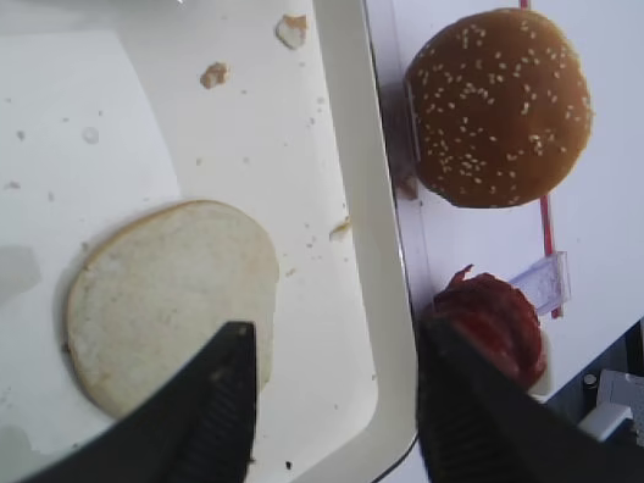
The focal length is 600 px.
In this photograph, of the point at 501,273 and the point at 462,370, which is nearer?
the point at 462,370

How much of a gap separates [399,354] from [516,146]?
0.120 m

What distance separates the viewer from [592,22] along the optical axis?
0.459 m

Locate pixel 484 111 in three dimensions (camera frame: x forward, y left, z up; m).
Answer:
(0.256, -0.070, 0.056)

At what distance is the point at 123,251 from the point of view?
0.702ft

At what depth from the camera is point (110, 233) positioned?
221 millimetres

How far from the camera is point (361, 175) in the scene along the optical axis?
11.38 inches

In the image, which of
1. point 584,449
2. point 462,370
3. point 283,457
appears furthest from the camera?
point 283,457

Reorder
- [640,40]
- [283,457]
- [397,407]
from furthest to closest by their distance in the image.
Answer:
[640,40] > [397,407] > [283,457]

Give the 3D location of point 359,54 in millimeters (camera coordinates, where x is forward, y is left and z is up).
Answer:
(272, -17, 86)

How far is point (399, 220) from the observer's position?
28.8 cm

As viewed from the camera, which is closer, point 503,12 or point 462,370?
point 462,370

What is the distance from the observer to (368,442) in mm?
308

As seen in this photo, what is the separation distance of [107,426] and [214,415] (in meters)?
0.158

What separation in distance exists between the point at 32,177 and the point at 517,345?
0.229 metres

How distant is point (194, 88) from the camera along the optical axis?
0.240 metres

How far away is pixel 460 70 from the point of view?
25.8cm

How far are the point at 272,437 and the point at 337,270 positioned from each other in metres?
0.083

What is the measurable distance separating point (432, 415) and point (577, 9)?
43.2 cm

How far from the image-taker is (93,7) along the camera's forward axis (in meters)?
0.212

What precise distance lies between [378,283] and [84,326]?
0.144m

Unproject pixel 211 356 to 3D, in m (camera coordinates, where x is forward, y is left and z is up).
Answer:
(0.101, 0.018, -0.019)
